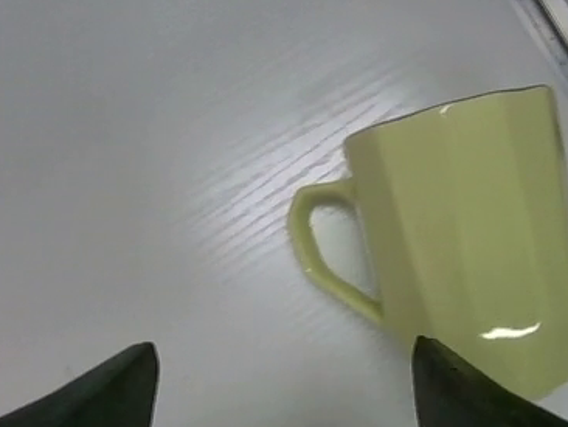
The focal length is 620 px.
If I'm looking through this camera, how far away is the yellow mug at (472, 255)? In cm, please.
=> 21.5 centimeters.
If I'm looking through this camera, how far away is the point at (55, 92)? In cm, please.
=> 31.6 centimeters.
If I'm looking through this camera, how far away is the point at (236, 364)? In cm, please.
=> 29.4 centimeters.
If I'm looking through this camera, how far away is the point at (132, 370)? In cm, please.
=> 12.6 centimeters.
If I'm looking through this camera, how far away is the point at (236, 246)? In cm, please.
=> 30.0 centimeters.
If I'm looking through this camera, how far away is the point at (16, 356)? In cm, please.
=> 30.3 centimeters.
depth check: the point at (143, 38) vs the point at (436, 193), which is farther
=> The point at (143, 38).
